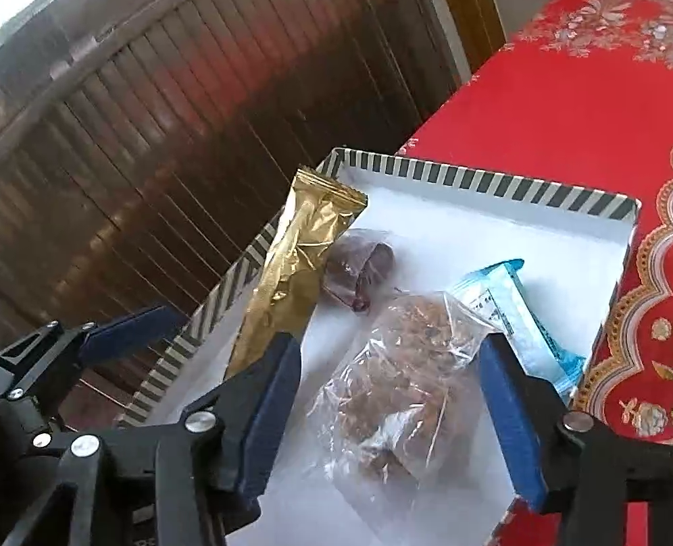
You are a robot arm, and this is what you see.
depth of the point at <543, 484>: 62 millimeters
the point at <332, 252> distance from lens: 245 millimeters
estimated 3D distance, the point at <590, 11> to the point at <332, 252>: 435 millimeters
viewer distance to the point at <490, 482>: 162 millimeters
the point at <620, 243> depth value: 187 millimeters
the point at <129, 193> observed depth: 415 millimeters
